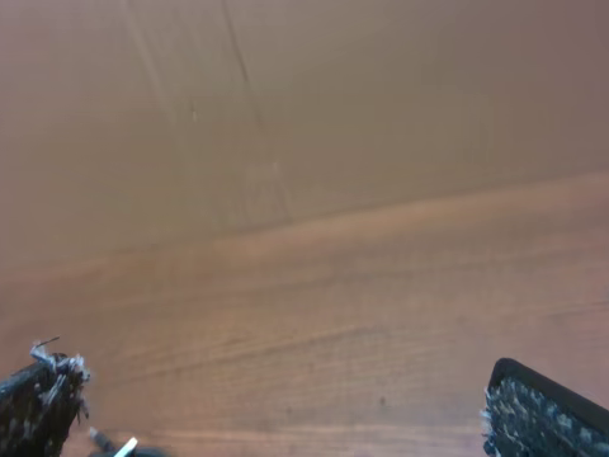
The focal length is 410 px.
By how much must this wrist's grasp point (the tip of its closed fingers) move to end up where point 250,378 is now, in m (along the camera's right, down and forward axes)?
(-0.057, 0.135, 0.367)

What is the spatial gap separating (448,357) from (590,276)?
0.612 ft

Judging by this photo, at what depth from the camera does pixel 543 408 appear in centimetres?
7.8

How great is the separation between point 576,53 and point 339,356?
1.578ft

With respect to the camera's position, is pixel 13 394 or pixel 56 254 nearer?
pixel 13 394

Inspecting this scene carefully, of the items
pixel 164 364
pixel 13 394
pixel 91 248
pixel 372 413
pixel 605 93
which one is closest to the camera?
pixel 13 394

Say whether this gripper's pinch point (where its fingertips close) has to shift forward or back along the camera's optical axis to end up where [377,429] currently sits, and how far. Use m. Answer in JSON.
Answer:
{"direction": "forward", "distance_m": 0.282}

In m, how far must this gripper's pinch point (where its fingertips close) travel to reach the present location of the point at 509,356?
0.379

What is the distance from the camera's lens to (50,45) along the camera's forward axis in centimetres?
58.9

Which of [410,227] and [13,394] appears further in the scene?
[410,227]

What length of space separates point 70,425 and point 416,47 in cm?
57.2

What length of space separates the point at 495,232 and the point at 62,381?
1.838ft

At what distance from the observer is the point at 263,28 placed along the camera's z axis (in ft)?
1.804

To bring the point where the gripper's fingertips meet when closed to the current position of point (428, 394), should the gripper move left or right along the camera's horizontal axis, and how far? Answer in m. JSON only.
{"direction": "right", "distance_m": 0.120}

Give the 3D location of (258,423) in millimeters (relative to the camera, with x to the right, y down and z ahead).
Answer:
(-47, 196, 412)

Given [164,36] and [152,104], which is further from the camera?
[152,104]

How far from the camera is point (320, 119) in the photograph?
0.613 m

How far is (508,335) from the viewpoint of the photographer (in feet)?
1.384

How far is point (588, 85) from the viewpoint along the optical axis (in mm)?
551

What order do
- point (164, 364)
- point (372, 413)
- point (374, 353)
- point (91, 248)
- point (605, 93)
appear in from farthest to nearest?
point (91, 248) > point (605, 93) > point (164, 364) > point (374, 353) > point (372, 413)

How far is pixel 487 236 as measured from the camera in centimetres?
55.3

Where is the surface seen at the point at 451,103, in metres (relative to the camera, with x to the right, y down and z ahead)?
(0.205, -0.175, 0.581)

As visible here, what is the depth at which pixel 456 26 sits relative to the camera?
20.66 inches

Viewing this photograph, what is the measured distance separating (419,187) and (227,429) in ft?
1.465

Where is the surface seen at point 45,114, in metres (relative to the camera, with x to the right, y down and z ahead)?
(-0.426, -0.187, 0.655)

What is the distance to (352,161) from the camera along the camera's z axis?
25.46 inches

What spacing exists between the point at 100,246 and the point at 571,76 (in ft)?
2.729
